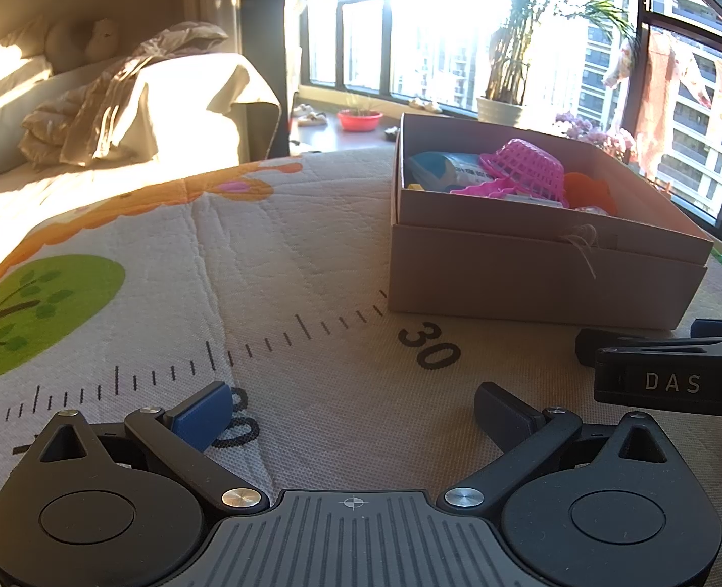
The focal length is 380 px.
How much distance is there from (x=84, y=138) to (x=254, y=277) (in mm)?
768

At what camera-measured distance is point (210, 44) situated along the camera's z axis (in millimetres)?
828

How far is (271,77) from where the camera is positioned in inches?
47.80

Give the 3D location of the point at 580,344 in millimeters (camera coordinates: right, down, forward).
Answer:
(113, 26, 170)

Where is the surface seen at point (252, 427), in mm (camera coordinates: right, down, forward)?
(-44, 55, 144)

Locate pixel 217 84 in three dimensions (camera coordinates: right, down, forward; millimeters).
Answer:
(-317, -467, 709)

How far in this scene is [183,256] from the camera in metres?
0.245

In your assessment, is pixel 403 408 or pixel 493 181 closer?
pixel 403 408

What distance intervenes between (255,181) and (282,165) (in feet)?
0.159

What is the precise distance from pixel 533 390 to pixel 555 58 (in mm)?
2285

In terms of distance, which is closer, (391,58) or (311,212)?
(311,212)

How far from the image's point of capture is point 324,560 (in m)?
0.044

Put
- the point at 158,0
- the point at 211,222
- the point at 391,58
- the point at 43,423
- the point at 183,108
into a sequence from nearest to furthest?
the point at 43,423, the point at 211,222, the point at 183,108, the point at 158,0, the point at 391,58

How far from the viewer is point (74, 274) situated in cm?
22.3

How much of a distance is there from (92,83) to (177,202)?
874mm

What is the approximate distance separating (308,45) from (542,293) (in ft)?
13.749

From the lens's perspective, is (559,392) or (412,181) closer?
(559,392)

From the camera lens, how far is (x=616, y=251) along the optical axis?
0.161m

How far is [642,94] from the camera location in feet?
4.346

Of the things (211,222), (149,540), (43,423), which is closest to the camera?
(149,540)

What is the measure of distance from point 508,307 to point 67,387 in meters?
0.235

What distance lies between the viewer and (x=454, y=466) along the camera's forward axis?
0.431 ft

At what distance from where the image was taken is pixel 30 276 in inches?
8.61
